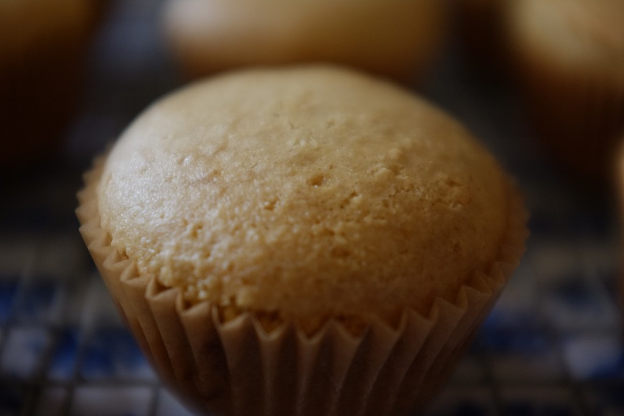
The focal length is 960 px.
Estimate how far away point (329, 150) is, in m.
0.161
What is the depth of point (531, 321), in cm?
20.1
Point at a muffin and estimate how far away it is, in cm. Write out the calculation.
Location: (302, 241)
Edge pixels: (80, 219), (517, 260)
Size in the image = √((517 − 80)² + (260 − 219)²) = 439 px
Physical size ≈ 7.1 cm
Distance = focal length × physical size / size in the image = 960 × 7.1 / 439 = 15.5 cm
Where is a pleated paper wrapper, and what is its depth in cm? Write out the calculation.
Location: (289, 350)
Edge pixels: (130, 326), (460, 350)
Size in the image = √((460 − 130)² + (350 − 326)²) = 331 px
Physical size ≈ 5.3 cm
Distance = focal length × physical size / size in the image = 960 × 5.3 / 331 = 15.4 cm
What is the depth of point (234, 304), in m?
0.146
